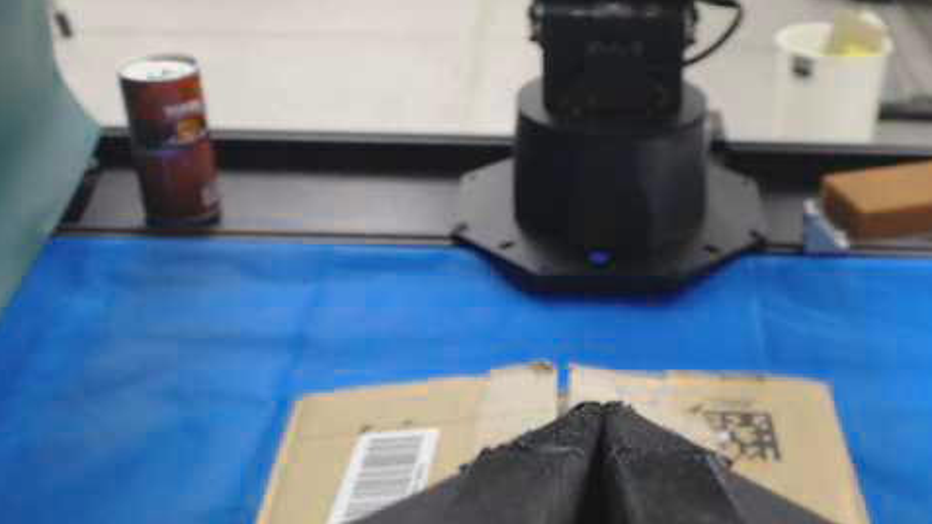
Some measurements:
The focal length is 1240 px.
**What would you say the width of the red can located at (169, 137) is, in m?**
0.052 meters

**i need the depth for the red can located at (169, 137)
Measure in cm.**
84.5 centimeters

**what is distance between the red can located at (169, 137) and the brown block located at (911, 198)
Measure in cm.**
50.4 centimeters

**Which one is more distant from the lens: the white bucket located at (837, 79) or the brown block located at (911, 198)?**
the white bucket

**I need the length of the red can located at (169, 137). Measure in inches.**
4.6 inches

